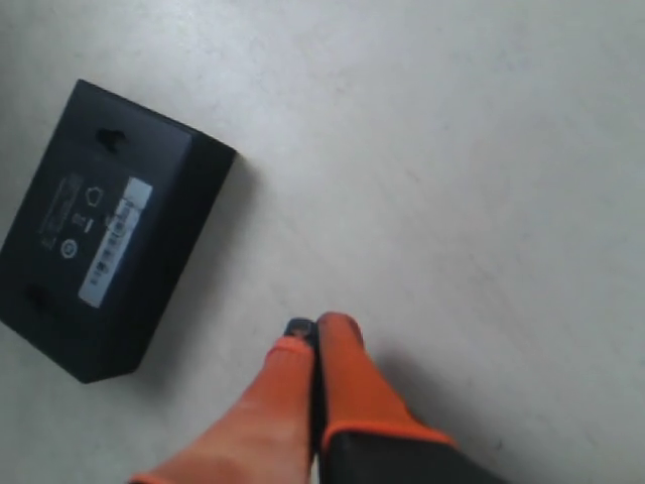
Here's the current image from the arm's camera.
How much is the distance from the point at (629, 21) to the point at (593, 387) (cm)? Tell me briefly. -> The estimated distance from the point at (593, 387) to the point at (629, 21) is 9.5cm.
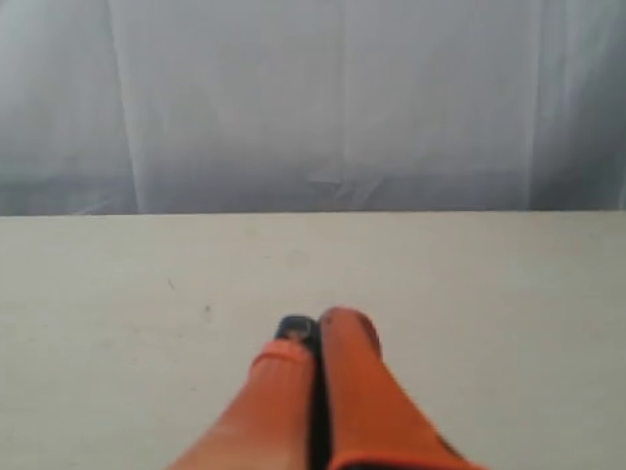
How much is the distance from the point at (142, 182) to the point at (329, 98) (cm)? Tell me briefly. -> The estimated distance from the point at (329, 98) to the point at (142, 182) is 24.7cm.
